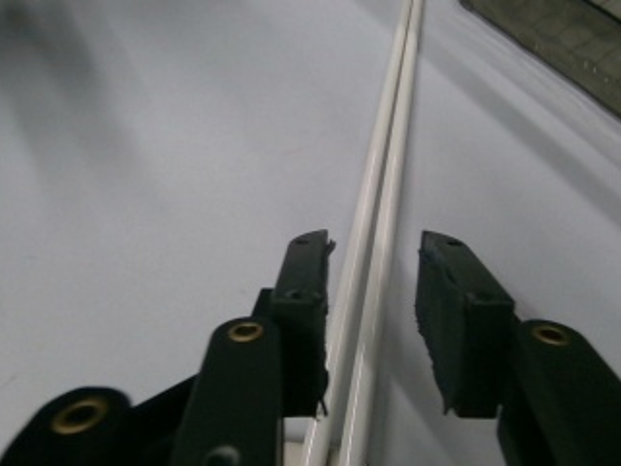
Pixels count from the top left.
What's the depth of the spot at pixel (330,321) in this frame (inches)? 5.6 in.
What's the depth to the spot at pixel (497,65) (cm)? 16.7 cm.
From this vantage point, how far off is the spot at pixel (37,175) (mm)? 198 mm.
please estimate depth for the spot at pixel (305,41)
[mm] 196 mm.
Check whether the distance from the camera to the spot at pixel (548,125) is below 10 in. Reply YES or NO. YES.
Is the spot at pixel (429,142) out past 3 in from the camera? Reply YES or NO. YES.
